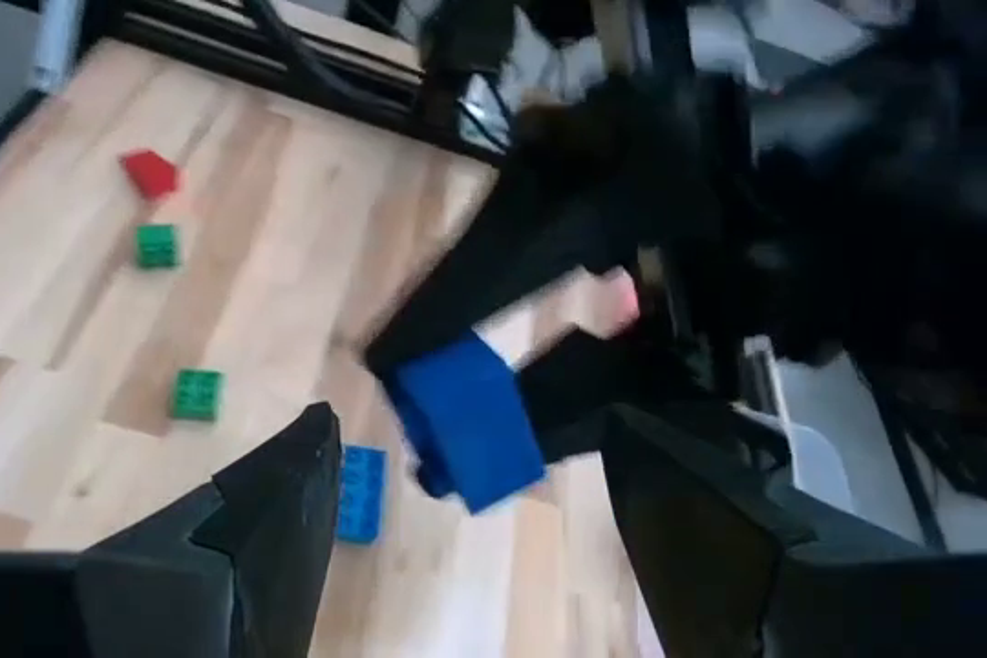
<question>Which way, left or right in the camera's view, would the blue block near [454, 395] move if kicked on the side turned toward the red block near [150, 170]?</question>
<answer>right</answer>
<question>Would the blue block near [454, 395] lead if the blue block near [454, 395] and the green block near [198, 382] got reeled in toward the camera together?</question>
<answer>yes</answer>
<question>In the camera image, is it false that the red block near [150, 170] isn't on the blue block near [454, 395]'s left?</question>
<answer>yes</answer>
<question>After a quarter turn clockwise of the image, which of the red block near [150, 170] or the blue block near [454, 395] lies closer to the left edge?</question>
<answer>the blue block</answer>
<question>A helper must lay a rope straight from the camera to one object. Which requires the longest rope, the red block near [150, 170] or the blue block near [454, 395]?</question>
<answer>the red block</answer>
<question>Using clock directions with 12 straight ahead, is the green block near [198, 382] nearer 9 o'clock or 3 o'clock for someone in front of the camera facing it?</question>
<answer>3 o'clock</answer>
